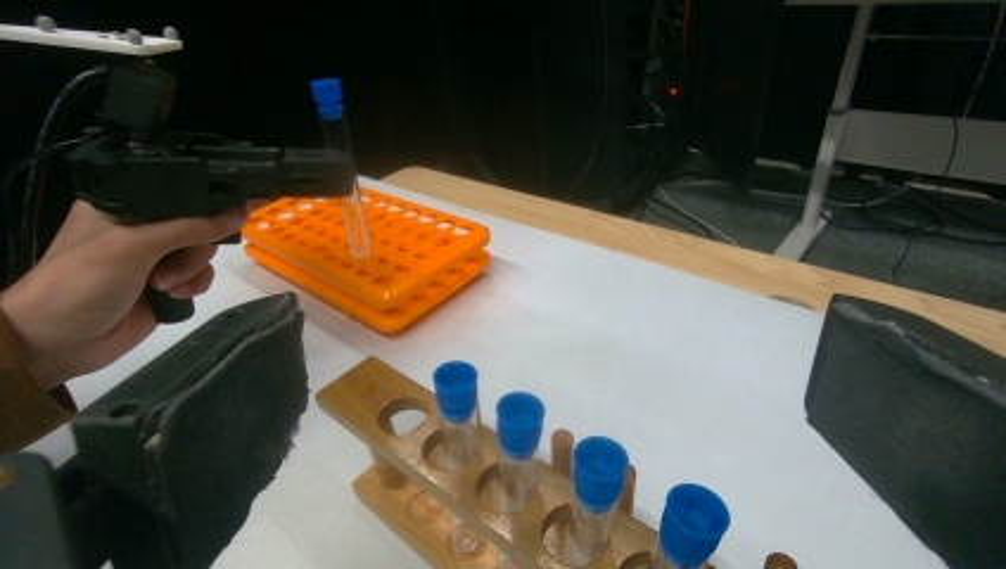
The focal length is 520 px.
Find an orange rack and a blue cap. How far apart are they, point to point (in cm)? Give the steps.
Orange rack: at (385, 288), depth ≈ 38.3 cm
Blue cap: at (518, 408), depth ≈ 17.3 cm
Gap in the image plane ≈ 10.0 cm
Depth gap = 38.3 - 17.3 = 21.0 cm
Distance = sqrt(gap in the image plane^2 + depth gap^2) = sqrt(10.0^2 + 21.0^2) = 23.3 cm
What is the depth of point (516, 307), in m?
0.428
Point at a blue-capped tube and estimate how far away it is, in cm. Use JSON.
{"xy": [326, 88], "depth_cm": 28.9}
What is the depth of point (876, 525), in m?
0.251
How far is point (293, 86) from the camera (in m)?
1.223
